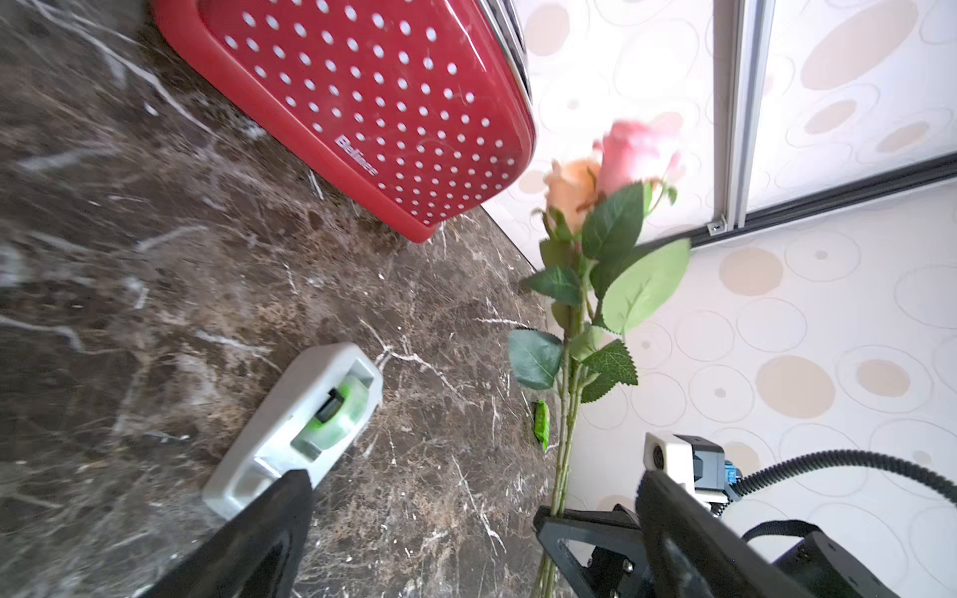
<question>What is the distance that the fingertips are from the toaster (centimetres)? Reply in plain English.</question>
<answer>Measured from the fingertips, the toaster is 25.8 cm away.</answer>
